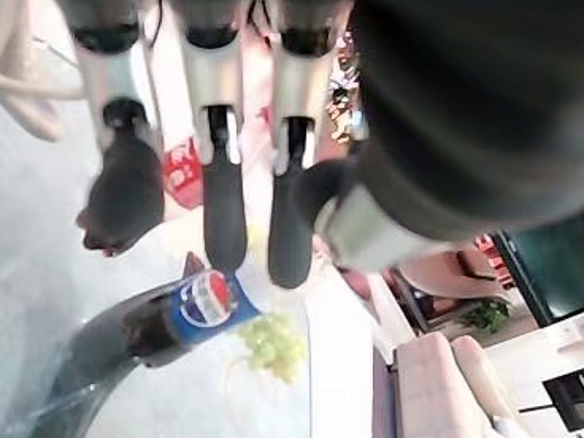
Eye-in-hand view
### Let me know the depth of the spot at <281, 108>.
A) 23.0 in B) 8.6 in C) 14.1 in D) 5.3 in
D

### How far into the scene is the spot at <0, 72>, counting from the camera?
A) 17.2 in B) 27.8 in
A

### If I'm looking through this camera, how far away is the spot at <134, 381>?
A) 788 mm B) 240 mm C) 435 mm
C

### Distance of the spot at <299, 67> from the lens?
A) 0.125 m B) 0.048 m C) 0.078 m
A

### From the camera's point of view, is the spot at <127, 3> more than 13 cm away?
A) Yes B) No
B

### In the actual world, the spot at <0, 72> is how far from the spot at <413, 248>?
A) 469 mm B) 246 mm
A

